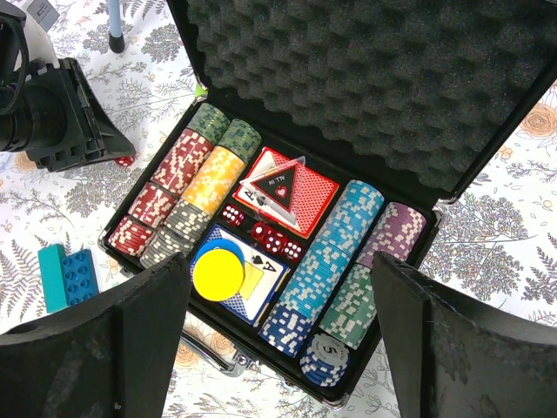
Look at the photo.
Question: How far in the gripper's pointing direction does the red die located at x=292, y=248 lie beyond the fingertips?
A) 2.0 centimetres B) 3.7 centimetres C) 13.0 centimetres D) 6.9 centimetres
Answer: C)

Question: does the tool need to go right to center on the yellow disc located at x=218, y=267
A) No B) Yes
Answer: A)

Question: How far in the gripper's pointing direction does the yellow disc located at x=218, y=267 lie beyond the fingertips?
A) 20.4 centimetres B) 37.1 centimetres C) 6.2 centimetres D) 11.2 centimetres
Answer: D)

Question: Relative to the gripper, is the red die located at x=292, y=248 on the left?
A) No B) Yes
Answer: A)

